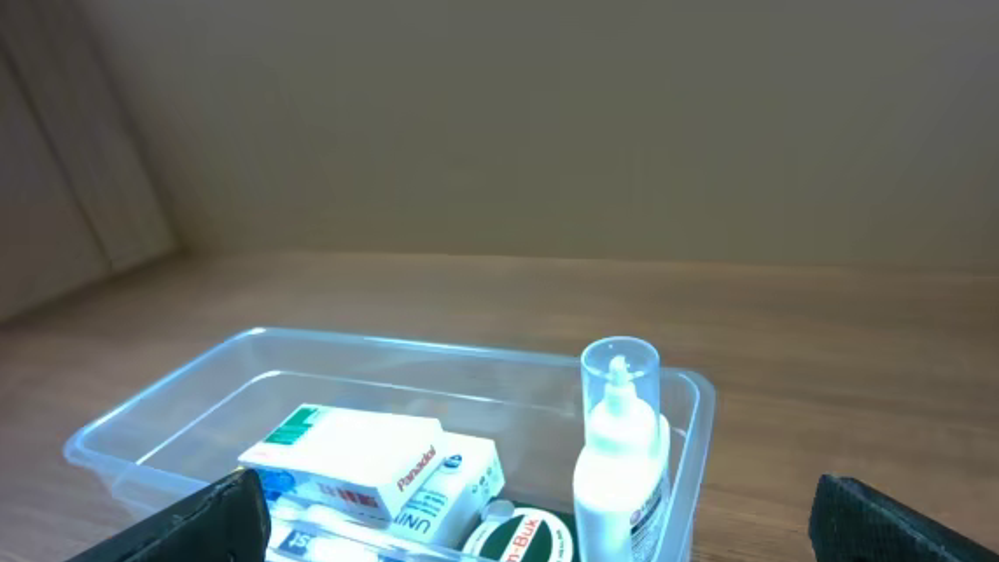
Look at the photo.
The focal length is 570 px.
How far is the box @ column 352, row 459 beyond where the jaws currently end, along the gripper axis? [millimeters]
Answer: 167 millimeters
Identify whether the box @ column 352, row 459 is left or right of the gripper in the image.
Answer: left
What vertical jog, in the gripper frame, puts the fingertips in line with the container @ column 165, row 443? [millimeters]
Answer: down by 150 millimeters
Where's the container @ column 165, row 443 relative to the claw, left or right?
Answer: left
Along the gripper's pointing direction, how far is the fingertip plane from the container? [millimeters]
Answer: 193 millimeters
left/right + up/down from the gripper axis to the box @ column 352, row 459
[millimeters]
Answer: left by 109 millimeters / down by 137 millimeters
